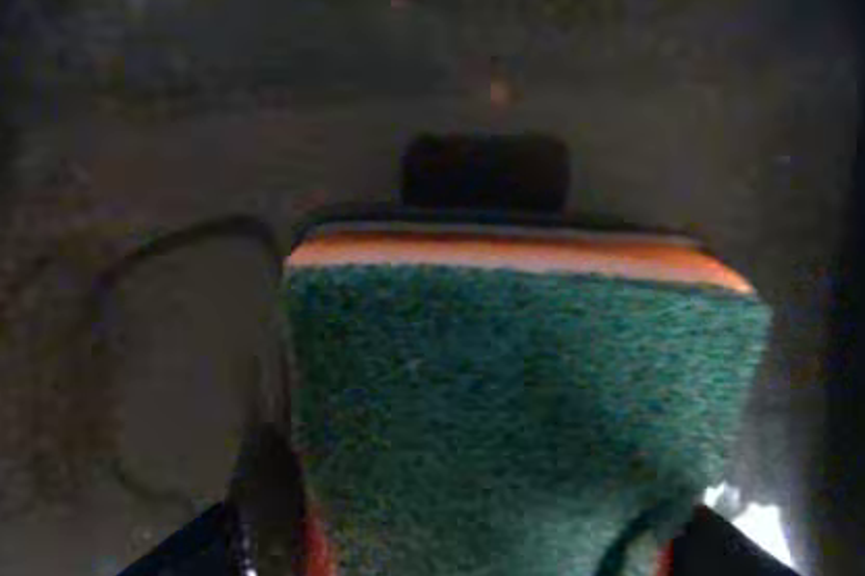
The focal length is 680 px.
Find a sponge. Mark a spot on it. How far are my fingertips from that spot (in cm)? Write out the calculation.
Where the fingertips would meet: at (451, 537), depth: about 9.5 cm
Sponge: at (520, 398), depth: about 7.9 cm
Forward = object depth - fingertip depth = 7.9 - 9.5 = -1.6 cm
Right of the fingertips: about 0.8 cm
Down from the fingertips: about -2.2 cm
Total distance = sqrt(forward^2 + right^2 + down^2) = sqrt((-1.6)^2 + 0.8^2 + (-2.2)^2) = 2.8 cm
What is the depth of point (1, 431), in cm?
10.6
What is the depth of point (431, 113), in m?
0.101
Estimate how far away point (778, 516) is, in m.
0.109
